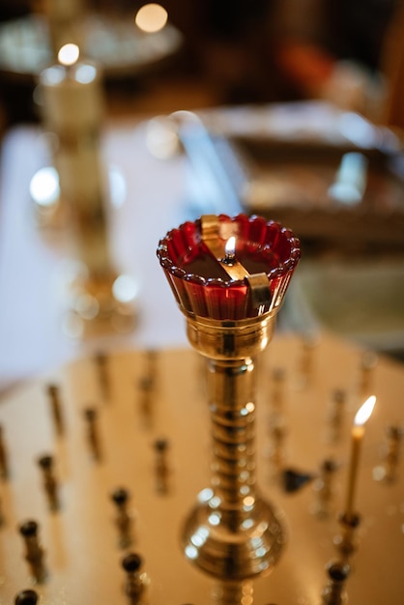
Prompt: Less than 110 centimetres from the camera: is that where the round candlestick foot is? Return a boolean.
Response: true

Prompt: what depth is the brass candlestick at pixel <230, 362> at
Use centimetres. Roughly is fine.
Response: 52 centimetres

Prompt: Give me the range from the camera to the thin gold candle at pixel <357, 451>. Use centimetres. Roughly is fine.
Response: 55 centimetres

Prompt: Say the depth of the scalloped glass rim. Use centimetres. Roughly is fine.
Response: 47 centimetres

Prompt: Give me the depth of point <134, 453>. Use centimetres. Roughly is fine.
Response: 70 centimetres

Prompt: Please tell me the depth of point <203, 250> as seen from the camera. Use centimetres. Roughly is fine.
Response: 53 centimetres

Prompt: Which one is more distant from the lens: point <294, 362> or point <236, 475>?
Response: point <294, 362>

